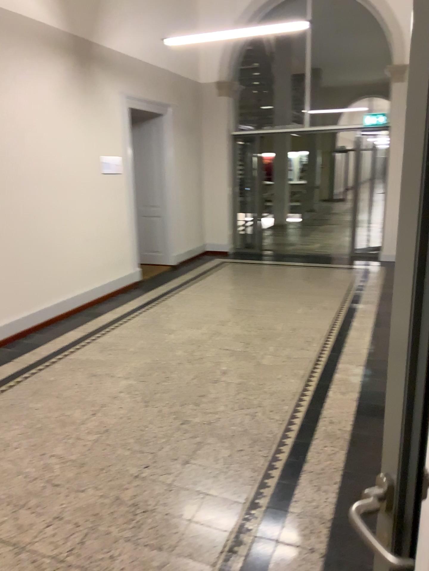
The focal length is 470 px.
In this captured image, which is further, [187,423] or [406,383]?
[187,423]

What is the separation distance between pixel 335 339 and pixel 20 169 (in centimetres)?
340

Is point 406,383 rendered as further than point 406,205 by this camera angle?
Yes

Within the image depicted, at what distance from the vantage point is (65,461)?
2.62m

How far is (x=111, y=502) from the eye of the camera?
230cm

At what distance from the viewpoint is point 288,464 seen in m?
2.56

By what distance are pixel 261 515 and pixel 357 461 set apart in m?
0.66

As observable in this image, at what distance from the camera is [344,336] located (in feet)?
14.4

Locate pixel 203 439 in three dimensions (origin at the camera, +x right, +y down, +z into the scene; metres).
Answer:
(-0.06, 0.95, 2.81)

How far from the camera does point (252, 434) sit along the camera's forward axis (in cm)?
285

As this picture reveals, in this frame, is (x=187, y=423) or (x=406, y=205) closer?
(x=406, y=205)

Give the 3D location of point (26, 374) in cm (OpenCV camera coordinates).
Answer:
(-147, 75, 372)

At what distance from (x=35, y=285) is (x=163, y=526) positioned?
3.33 m

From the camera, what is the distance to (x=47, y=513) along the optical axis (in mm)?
2227

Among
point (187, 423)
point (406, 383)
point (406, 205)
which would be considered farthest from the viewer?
point (187, 423)

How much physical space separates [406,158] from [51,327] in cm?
457

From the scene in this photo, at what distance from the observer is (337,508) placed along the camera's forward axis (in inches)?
86.7

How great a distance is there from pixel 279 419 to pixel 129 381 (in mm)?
1199

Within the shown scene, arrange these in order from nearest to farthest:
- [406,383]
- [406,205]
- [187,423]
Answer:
[406,205] → [406,383] → [187,423]

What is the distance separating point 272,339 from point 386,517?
11.8ft

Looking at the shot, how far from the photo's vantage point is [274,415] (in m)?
3.08

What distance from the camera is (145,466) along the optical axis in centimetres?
257

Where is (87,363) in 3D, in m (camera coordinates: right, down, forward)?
(-1.05, 0.70, 3.92)
